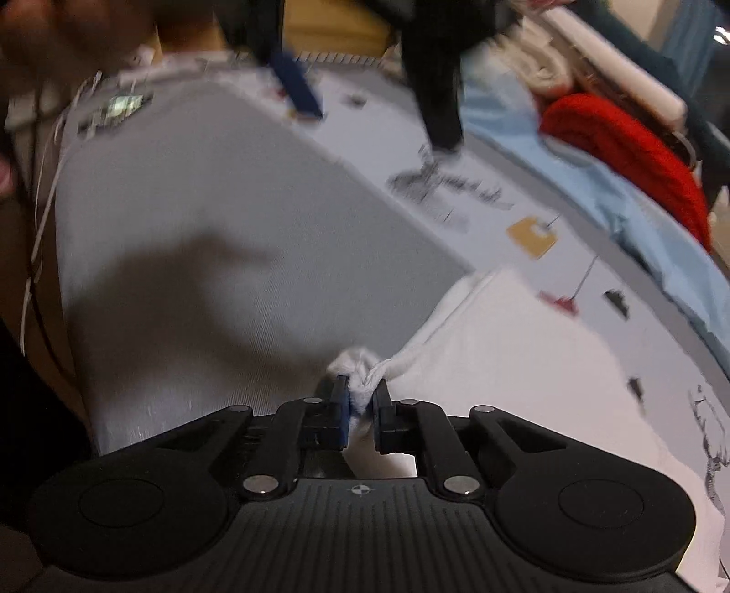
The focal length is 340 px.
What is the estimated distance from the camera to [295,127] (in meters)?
0.471

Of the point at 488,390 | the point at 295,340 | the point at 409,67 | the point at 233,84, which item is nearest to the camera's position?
the point at 409,67

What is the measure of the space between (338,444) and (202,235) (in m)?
0.257

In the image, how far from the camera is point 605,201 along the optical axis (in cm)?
60.3

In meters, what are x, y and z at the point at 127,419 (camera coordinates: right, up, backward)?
(-0.145, -0.071, -0.167)

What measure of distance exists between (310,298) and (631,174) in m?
0.791

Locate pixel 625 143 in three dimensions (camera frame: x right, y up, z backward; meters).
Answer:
(0.604, 0.373, -0.543)

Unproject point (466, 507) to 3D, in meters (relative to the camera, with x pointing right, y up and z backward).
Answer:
(0.018, -0.035, -0.050)

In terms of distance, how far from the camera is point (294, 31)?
74.8cm

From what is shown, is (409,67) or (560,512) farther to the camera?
(409,67)

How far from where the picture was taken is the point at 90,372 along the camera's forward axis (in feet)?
0.579

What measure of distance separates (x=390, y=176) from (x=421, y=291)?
0.680ft

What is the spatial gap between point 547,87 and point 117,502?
3.330ft

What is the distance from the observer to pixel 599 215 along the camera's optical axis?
60.3 centimetres

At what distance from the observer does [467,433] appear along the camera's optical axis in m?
0.087

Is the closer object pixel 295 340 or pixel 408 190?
pixel 295 340

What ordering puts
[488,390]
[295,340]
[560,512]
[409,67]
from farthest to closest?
[295,340] → [488,390] → [409,67] → [560,512]

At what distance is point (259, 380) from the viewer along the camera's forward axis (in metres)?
0.212

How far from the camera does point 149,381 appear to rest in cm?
18.8

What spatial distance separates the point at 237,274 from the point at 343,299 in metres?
0.089

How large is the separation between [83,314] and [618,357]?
1.816 feet

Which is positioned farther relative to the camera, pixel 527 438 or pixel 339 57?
pixel 339 57

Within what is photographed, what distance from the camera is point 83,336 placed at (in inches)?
7.50
